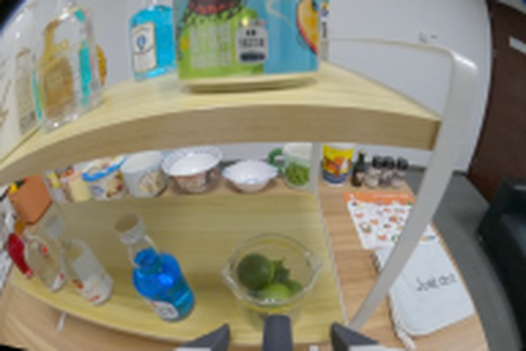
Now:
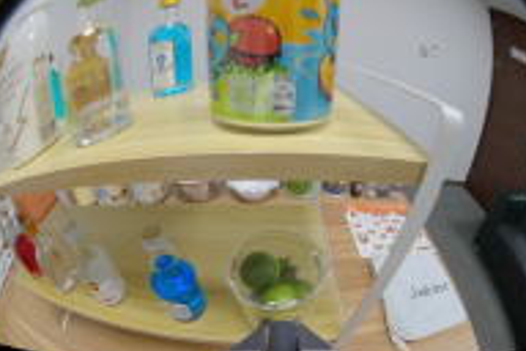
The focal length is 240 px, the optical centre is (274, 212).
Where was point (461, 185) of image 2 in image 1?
[464, 175]
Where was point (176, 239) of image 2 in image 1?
[166, 233]
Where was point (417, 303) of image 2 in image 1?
[424, 296]
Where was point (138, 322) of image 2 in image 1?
[124, 321]
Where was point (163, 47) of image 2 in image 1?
[143, 29]
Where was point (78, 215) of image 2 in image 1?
[68, 211]
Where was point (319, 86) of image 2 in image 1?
[298, 33]
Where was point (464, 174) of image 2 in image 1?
[467, 163]
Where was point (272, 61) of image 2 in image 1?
[238, 5]
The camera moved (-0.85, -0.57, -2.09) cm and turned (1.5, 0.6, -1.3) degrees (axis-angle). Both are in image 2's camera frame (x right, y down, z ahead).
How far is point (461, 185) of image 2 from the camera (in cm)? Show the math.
In image 1: (464, 175)
Lens distortion: too large to triangulate
Depth by eye ≈ 220.7 cm
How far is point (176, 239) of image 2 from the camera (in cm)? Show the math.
In image 1: (166, 233)
Lens distortion: too large to triangulate
Depth by eye ≈ 27.6 cm
